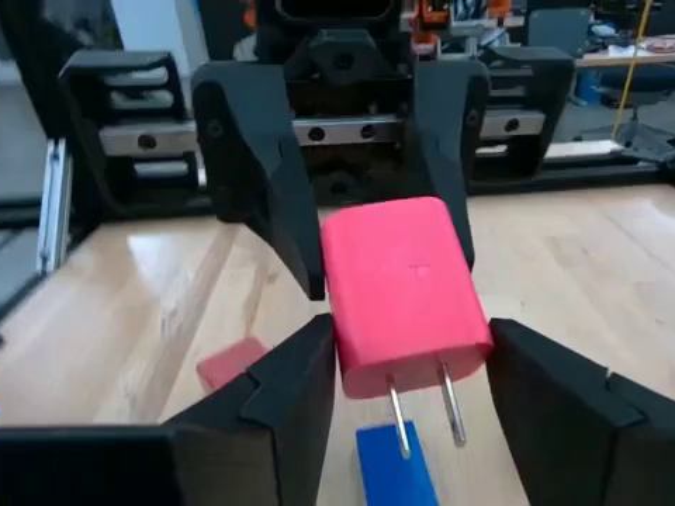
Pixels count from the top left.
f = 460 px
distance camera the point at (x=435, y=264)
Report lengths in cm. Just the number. 10.3
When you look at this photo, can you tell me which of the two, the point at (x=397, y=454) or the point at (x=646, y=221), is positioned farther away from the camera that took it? point at (x=646, y=221)
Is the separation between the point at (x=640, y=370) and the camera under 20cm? No
